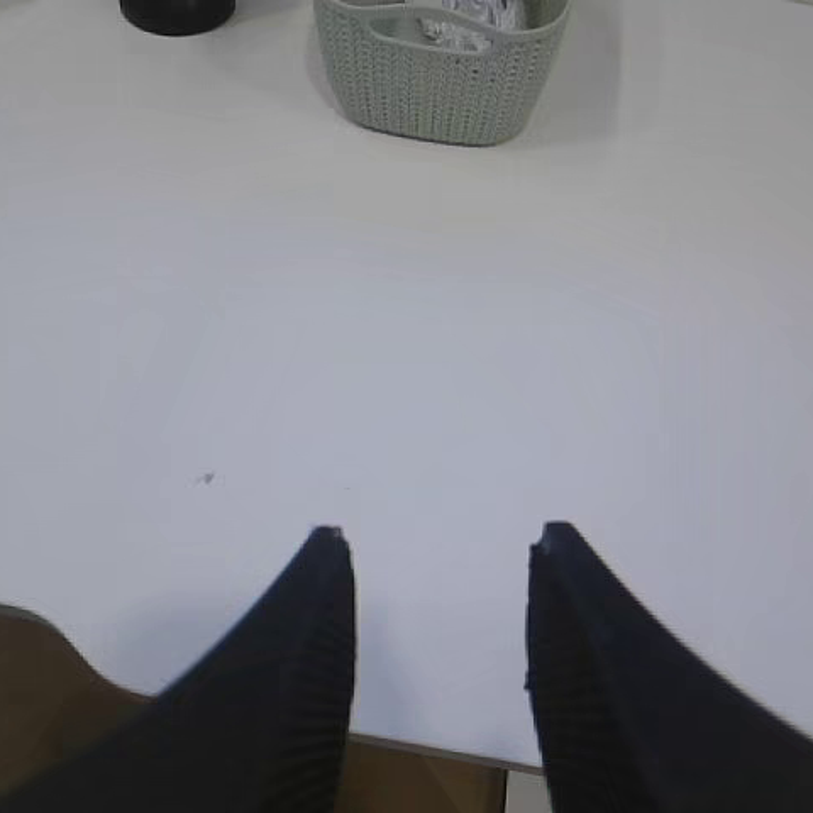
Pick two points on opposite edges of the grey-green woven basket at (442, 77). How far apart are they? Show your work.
True span ~ 13.7 cm
Edges: (324, 73), (549, 73)
Apparent span = 549 - 324 = 225 px
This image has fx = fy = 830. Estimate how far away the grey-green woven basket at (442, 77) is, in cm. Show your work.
Depth = focal length * true span / apparent span = 830 * 13.7 / 225 = 50.5 cm
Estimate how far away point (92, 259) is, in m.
0.454
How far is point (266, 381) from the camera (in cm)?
41.9
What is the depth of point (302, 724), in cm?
7.9
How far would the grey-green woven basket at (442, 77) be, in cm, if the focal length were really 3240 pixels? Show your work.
Depth = focal length * true span / apparent span = 3240 * 13.7 / 225 = 197.3 cm
